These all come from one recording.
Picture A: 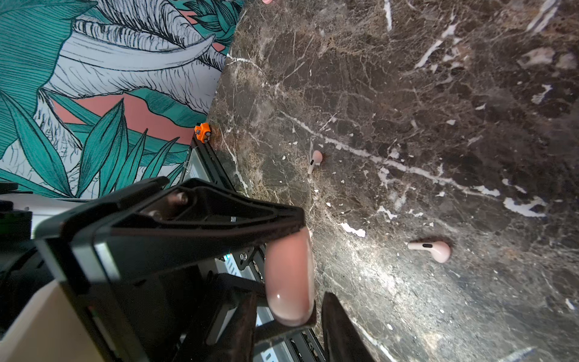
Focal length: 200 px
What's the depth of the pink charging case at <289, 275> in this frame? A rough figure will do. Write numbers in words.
Nine centimetres
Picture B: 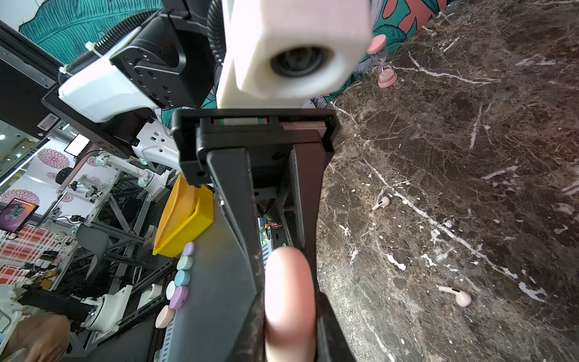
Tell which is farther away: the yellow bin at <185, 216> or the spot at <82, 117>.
The yellow bin at <185, 216>
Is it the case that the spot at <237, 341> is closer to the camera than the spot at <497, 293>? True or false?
True
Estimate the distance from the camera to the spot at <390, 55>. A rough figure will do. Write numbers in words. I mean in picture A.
Twenty-two centimetres
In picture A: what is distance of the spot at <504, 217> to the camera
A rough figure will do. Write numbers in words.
Fifteen centimetres
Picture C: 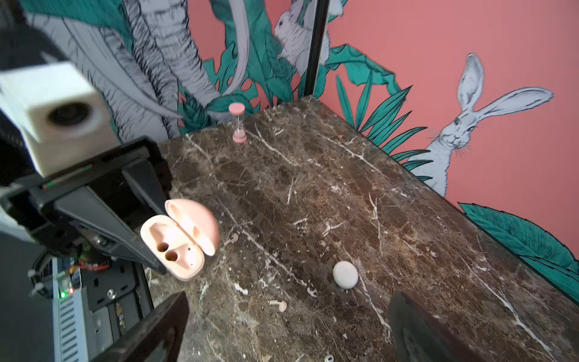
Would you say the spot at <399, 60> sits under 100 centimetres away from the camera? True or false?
True
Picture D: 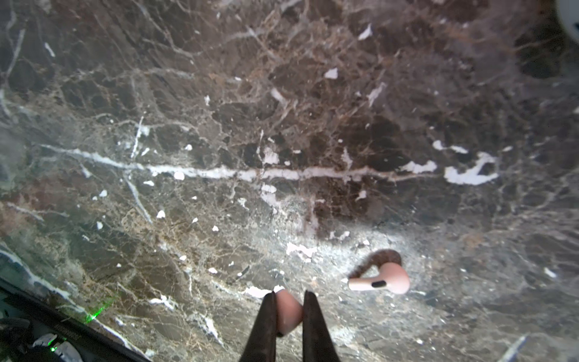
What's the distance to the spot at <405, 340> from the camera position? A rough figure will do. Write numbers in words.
Thirteen centimetres
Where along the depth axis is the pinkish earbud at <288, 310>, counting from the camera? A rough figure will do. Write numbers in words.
Nine centimetres
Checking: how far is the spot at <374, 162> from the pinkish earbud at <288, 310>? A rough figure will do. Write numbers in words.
Eight centimetres
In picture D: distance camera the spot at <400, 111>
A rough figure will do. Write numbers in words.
Ten centimetres
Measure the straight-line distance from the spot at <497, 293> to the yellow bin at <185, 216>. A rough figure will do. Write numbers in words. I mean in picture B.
Seventy-one centimetres
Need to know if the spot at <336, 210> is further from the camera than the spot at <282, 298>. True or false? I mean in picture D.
True
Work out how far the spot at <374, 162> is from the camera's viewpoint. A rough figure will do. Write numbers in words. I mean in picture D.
Ten centimetres
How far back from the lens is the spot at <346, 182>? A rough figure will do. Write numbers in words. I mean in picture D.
Eleven centimetres
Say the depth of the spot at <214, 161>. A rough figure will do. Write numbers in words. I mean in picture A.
Fifty centimetres
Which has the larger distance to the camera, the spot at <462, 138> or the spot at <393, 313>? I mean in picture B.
The spot at <462, 138>
